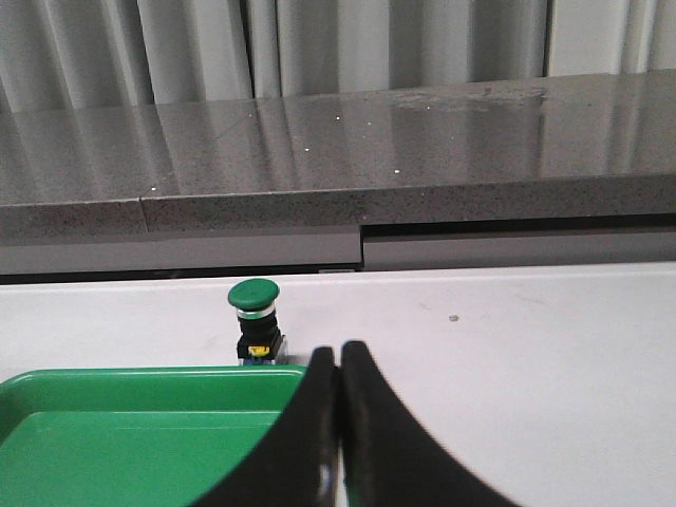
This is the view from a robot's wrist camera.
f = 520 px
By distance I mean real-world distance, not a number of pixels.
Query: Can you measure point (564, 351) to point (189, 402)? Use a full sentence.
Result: Taking depth into account, point (564, 351) and point (189, 402) are 0.294 metres apart.
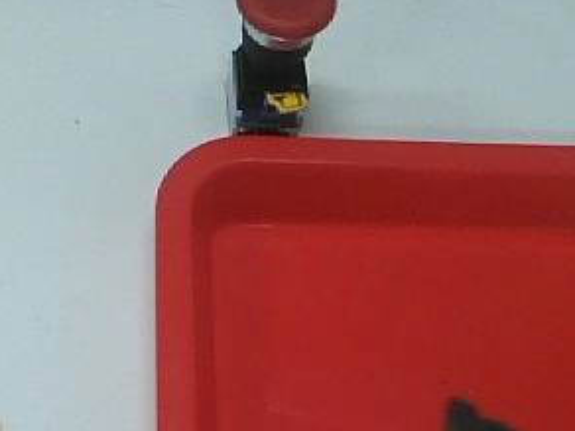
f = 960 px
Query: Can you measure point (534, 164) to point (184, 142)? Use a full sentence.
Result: Taking depth into account, point (534, 164) and point (184, 142) are 0.146 metres apart.
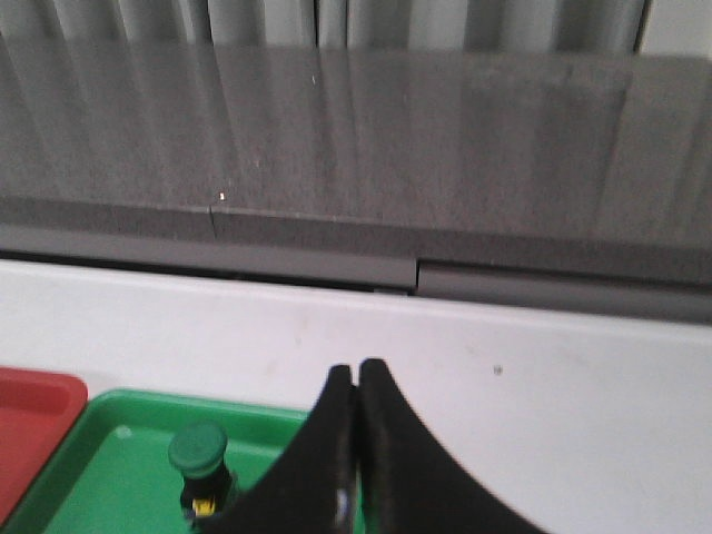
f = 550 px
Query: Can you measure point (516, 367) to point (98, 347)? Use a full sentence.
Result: Taking depth into account, point (516, 367) and point (98, 347) are 0.416 metres apart.
